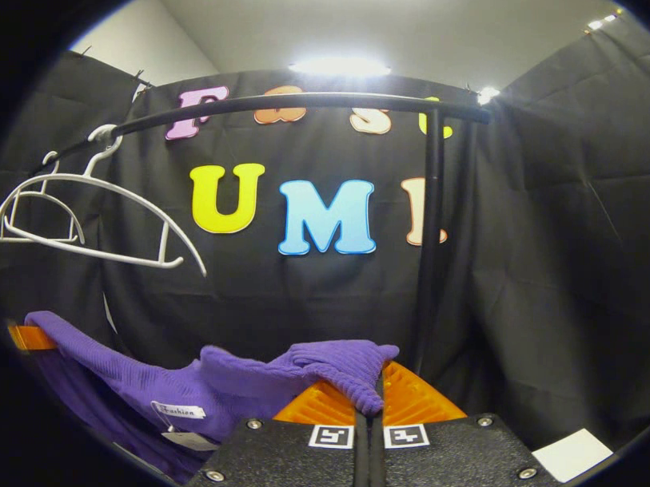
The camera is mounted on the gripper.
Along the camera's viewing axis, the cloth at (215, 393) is 0.153m out.
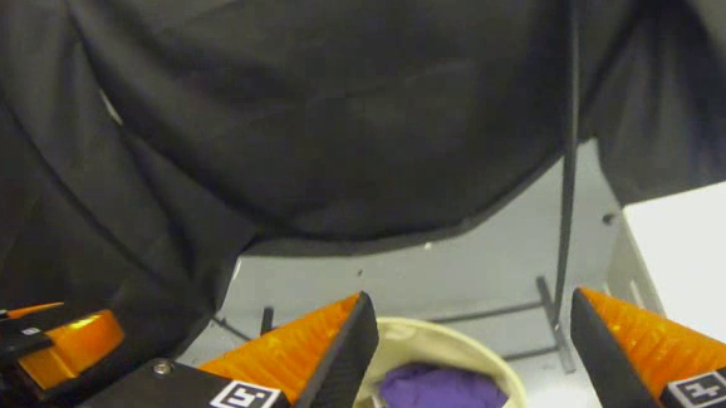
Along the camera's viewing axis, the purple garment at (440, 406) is 0.803m out.
